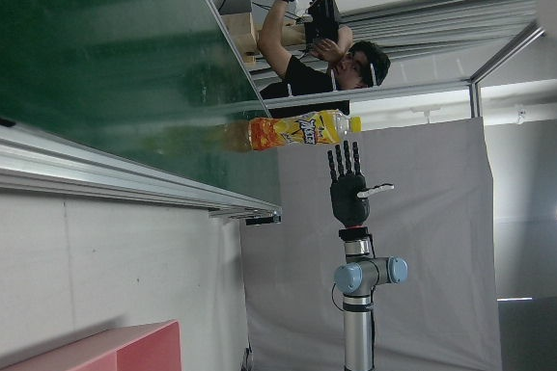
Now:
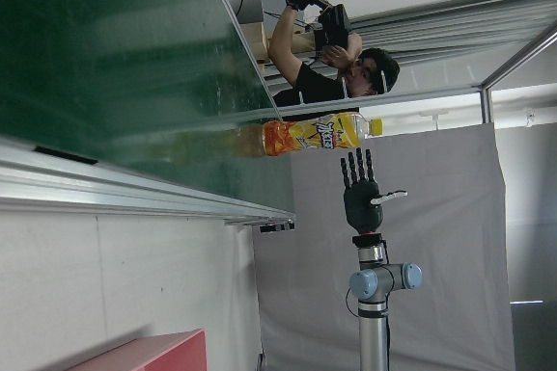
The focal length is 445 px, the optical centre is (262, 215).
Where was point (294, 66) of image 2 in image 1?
[284, 59]
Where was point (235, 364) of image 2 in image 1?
[218, 358]
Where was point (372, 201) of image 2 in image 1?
[358, 195]
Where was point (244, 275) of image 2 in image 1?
[230, 268]
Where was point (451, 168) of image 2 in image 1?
[439, 162]
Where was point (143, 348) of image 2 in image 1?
[109, 339]
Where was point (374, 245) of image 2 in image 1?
[360, 238]
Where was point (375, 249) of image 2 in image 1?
[361, 242]
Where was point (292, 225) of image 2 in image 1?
[278, 218]
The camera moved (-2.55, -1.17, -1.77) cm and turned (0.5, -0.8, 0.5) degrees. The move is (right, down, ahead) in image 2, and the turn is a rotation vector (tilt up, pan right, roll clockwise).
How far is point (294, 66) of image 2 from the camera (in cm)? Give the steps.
Same point in image 1: (284, 59)
Lens distortion: small
With the camera's turn undone = (284, 59) rotated by (-0.5, 0.8, -0.5) degrees = (289, 63)
Disparity in x = 289 − 294 = -5 px, too small to triangulate
Depth ≈ 192.5 cm
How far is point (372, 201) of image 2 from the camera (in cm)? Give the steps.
Same point in image 1: (358, 195)
Lens distortion: small
With the camera's turn undone = (358, 195) rotated by (-0.5, 0.8, -0.5) degrees = (364, 198)
Disparity in x = 364 − 372 = -8 px, too small to triangulate
Depth ≈ 132.9 cm
